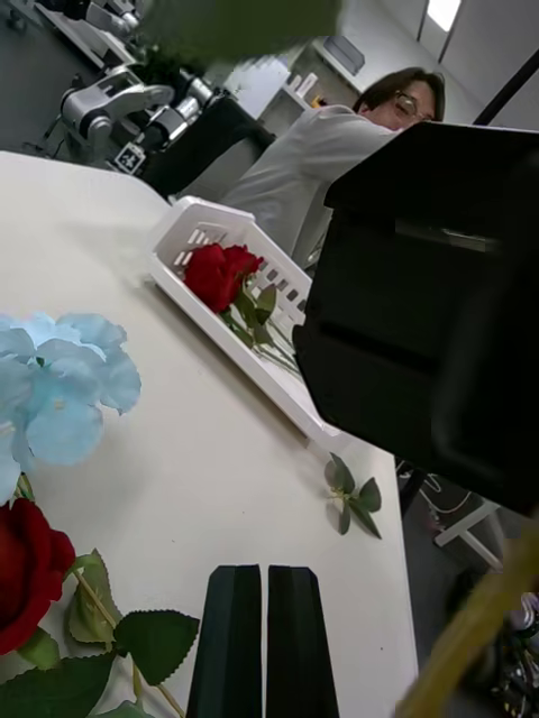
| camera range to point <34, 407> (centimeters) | 19.2 |
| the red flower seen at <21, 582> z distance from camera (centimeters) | 17.4 |
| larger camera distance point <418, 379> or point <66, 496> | point <66, 496> |
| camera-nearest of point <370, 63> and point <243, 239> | point <243, 239> |
